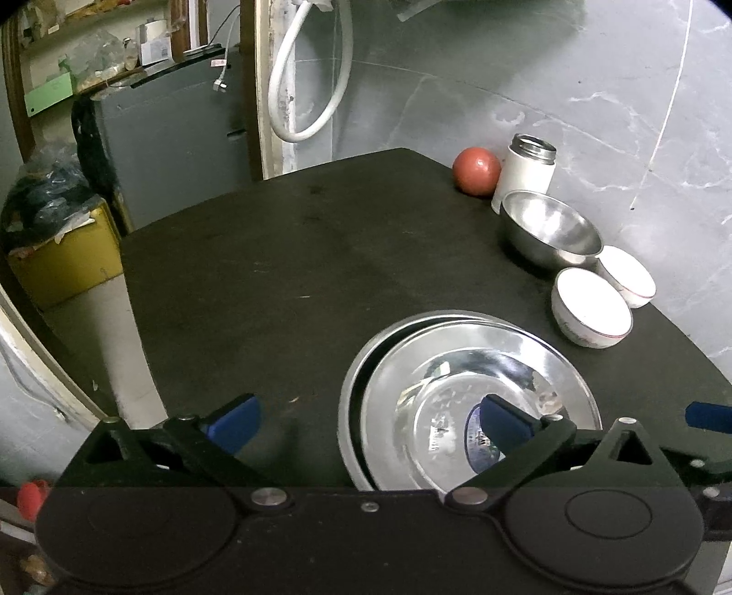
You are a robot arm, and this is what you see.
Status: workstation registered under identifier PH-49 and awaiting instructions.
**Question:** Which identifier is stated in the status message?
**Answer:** PH-49

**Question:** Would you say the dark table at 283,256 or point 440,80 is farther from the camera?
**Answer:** point 440,80

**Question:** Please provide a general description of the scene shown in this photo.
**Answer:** A dark tabletop holds shiny metal dishes, two white bowls, a metal bowl, a white container with a metallic top and a round reddish object. A grey marbled wall stands on the right, while a doorway on the left opens onto an area with shelves, bags and a yellow box. Black gripper parts with blue pads are visible along the lower edge.

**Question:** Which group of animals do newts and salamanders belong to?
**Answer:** Newts and salamanders are amphibians.

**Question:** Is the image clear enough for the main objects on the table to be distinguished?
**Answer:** Yes, the main objects on the table are clear enough to be told apart.

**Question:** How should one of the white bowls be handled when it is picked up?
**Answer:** It should be gripped gently and steadily by its rim, as it may be breakable.

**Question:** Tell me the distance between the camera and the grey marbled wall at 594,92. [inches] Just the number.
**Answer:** 10.7

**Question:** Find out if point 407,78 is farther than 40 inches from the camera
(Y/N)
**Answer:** N

